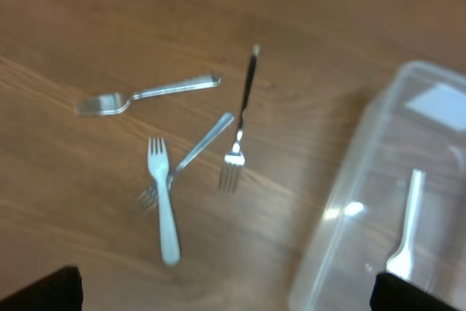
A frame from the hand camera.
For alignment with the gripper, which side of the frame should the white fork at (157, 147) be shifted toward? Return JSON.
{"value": "right"}
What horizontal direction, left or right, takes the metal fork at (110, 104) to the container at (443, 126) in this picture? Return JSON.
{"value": "right"}
